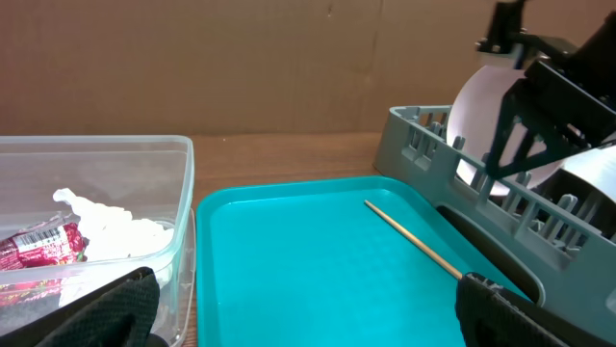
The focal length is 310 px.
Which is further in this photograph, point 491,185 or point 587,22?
point 587,22

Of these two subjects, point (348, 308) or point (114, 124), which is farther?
point (114, 124)

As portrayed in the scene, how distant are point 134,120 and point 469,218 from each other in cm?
55.2

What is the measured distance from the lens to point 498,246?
0.34 metres

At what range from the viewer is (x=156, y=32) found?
1.611ft

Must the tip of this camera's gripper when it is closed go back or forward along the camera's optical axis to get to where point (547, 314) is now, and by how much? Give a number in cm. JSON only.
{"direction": "back", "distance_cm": 2.8}

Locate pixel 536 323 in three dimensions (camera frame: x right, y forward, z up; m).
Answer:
(0.047, 0.064, -0.031)

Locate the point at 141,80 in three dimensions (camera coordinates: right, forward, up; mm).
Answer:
(-282, 521, 158)

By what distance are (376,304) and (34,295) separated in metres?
0.25

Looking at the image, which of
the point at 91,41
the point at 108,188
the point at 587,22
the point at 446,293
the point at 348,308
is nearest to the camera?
the point at 348,308

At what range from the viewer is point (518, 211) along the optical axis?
0.33m

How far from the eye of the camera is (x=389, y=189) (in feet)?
1.53

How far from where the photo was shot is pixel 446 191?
399mm

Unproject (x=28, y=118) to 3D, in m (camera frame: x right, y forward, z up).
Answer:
(-0.462, 0.509, 0.093)

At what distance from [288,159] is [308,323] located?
31.0 cm

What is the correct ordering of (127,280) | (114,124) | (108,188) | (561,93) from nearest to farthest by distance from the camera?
(127,280), (561,93), (108,188), (114,124)

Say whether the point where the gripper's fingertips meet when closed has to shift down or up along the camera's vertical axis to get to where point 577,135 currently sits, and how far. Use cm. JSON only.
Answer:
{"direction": "up", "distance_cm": 6.1}

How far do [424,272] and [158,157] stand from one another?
0.31 m

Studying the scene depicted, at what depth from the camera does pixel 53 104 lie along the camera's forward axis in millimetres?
508

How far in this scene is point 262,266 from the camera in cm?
31.8

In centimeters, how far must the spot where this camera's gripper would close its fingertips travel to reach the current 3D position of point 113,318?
5.1

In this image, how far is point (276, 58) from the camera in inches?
21.92

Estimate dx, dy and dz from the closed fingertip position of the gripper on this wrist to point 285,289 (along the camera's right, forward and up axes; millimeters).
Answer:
(-22, 200, -75)

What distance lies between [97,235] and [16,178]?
0.375ft

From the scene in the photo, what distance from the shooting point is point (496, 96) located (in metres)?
0.44

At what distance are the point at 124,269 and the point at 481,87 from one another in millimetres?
484

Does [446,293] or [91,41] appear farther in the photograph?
[91,41]
